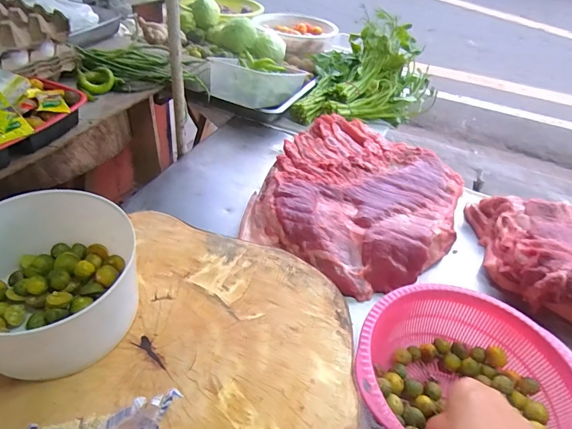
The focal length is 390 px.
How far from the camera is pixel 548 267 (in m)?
0.578

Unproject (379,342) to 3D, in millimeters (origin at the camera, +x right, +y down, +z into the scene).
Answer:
(115, 160, 497)

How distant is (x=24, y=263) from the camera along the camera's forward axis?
1.355 ft

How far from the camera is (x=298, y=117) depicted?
94.3cm

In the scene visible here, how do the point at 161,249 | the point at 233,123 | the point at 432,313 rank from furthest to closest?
the point at 233,123, the point at 432,313, the point at 161,249

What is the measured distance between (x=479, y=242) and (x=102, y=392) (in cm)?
63.1

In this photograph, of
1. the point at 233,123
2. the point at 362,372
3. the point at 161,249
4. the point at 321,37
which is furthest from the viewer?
the point at 321,37

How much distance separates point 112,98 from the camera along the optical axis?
0.647 m

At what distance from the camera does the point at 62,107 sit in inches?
20.69

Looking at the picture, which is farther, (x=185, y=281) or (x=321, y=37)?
(x=321, y=37)

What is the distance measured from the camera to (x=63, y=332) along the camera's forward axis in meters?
0.306

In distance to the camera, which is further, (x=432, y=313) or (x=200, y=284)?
(x=432, y=313)

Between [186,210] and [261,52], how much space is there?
58.1 cm

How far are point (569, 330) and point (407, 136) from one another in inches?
73.90

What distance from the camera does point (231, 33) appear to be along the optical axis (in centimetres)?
99.5

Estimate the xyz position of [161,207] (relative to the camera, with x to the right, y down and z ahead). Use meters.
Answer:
(-0.219, -0.012, 0.664)

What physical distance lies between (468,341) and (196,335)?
14.08 inches

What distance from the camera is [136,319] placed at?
1.339ft

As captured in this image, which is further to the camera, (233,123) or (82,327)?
(233,123)

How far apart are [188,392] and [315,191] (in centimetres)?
40.3

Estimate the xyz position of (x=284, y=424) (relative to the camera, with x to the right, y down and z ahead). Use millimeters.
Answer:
(-2, 194, 360)

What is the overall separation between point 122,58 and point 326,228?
0.500 meters

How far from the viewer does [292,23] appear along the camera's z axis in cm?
126.9
